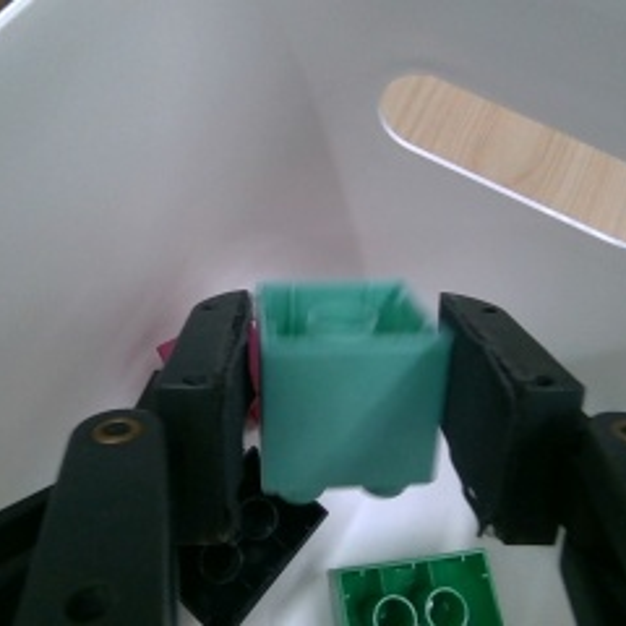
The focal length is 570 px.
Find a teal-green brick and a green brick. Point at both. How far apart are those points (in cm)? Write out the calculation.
Teal-green brick: at (345, 392), depth ≈ 9.6 cm
Green brick: at (413, 593), depth ≈ 17.0 cm
Gap in the image plane ≈ 7.7 cm
Depth gap = 17.0 − 9.6 = 7.4 cm
Straight-line distance = √(gap in the image plane² + depth gap²) = √(7.7² + 7.4²) = 10.7 cm
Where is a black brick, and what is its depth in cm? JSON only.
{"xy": [254, 549], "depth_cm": 16.9}
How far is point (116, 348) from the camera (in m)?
0.17
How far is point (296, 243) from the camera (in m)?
0.20
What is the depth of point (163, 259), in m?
0.17
